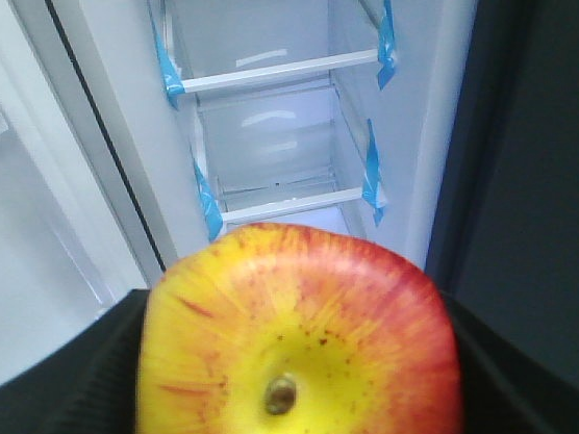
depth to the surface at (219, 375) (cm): 9
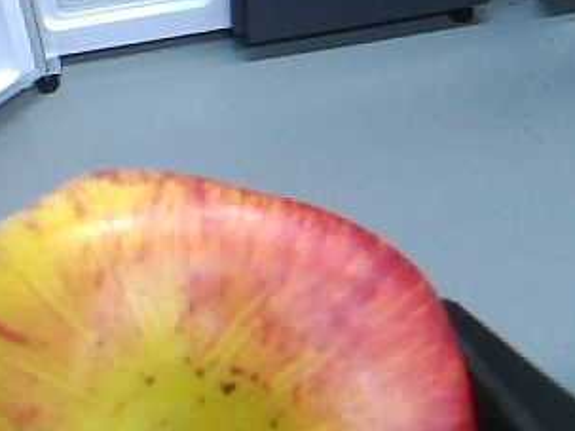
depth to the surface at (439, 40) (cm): 178
